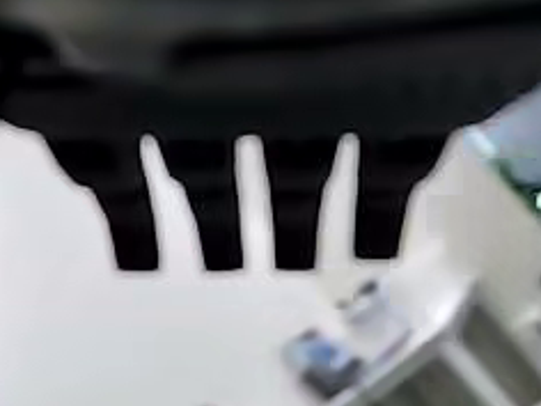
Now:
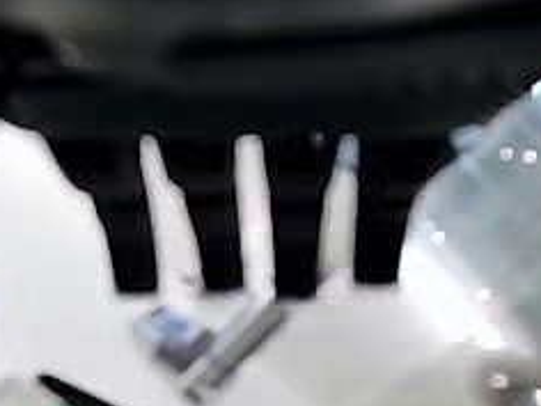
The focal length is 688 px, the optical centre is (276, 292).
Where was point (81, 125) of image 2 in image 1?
on the gripper
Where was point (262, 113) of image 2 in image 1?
on the gripper
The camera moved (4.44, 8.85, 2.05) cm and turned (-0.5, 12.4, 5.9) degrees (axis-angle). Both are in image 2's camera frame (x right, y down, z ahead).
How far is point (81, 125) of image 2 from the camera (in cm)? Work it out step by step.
Match in image 1: it moves with the camera, so can't triangulate
Estimated depth ~ 7.3 cm
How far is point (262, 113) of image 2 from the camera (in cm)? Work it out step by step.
Match in image 1: it moves with the camera, so can't triangulate
Estimated depth ~ 7.4 cm
